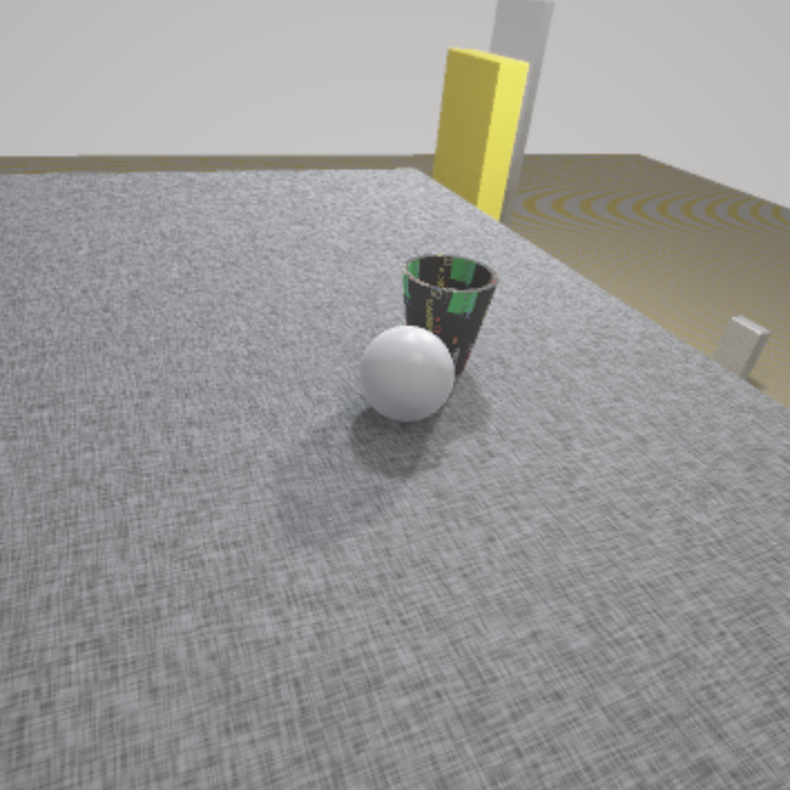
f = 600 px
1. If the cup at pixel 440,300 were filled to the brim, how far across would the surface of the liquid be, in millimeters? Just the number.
55
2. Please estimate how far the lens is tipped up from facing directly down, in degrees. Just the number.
57
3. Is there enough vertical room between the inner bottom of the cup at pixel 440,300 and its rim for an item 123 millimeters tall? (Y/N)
N
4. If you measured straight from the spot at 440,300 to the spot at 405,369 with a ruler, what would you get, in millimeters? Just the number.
63
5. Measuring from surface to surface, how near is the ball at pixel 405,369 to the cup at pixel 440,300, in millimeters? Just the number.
15
